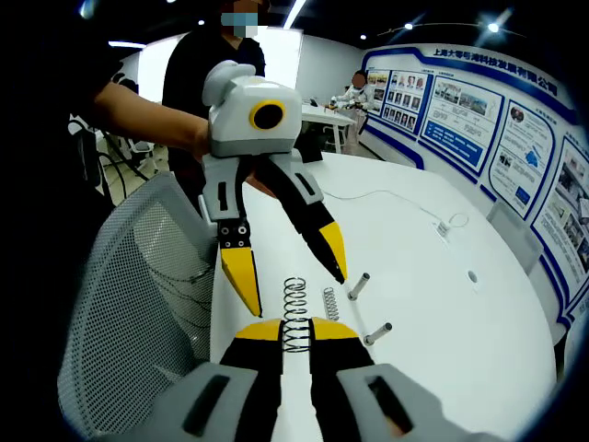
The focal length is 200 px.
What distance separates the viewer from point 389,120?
2852 mm

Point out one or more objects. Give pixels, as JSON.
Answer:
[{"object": "spring", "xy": [294, 317]}]

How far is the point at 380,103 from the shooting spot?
2998 mm

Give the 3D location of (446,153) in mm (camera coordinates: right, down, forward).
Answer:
(1905, -956, 1805)

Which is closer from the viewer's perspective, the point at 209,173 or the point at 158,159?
the point at 209,173

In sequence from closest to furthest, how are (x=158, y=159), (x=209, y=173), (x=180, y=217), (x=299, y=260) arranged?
(x=209, y=173) < (x=180, y=217) < (x=299, y=260) < (x=158, y=159)

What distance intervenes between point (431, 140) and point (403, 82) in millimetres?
1251

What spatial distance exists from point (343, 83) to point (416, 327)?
16.106ft

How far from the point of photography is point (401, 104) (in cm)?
243.7

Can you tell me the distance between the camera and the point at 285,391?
17.0cm

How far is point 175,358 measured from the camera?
17.9 cm

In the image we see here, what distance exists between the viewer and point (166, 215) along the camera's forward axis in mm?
246

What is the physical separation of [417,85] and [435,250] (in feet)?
10.213

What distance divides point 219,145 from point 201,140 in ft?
0.217

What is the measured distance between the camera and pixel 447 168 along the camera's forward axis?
1.844 metres

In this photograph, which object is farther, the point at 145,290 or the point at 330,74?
the point at 330,74

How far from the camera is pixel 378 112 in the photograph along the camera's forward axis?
3131 millimetres

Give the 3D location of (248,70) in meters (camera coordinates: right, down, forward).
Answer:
(-0.044, -0.139, 0.125)
